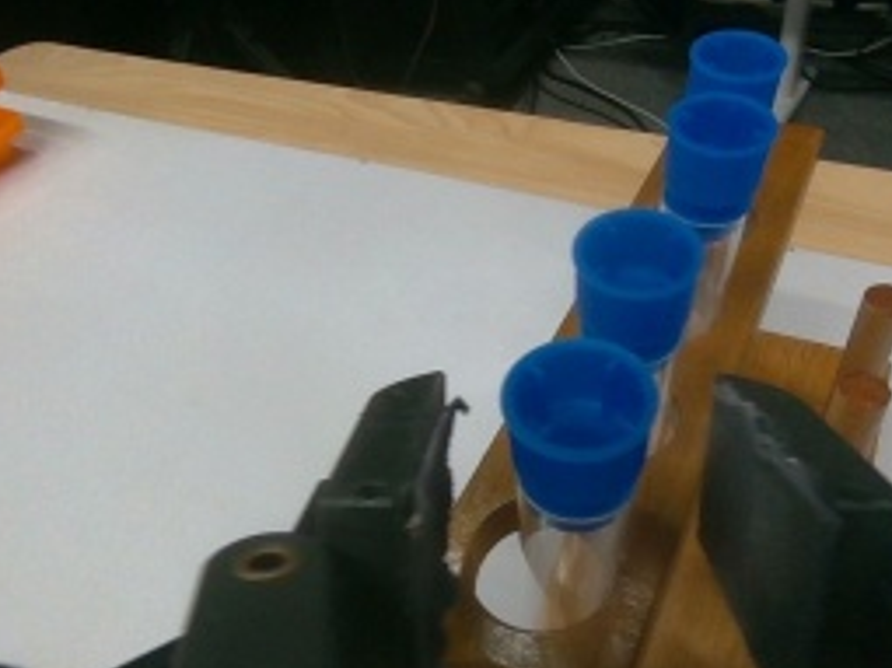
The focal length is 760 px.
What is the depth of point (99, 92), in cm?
50.3
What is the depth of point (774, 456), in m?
0.078
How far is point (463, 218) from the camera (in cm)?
32.4
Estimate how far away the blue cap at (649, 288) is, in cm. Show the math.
Physical size ≈ 1.2 cm
Edge pixels: (578, 288), (694, 288)
Size in the image = 694 − 578 = 116 px
Distance = focal length × physical size ÷ size in the image = 760 × 1.2 ÷ 116 = 7.9 cm
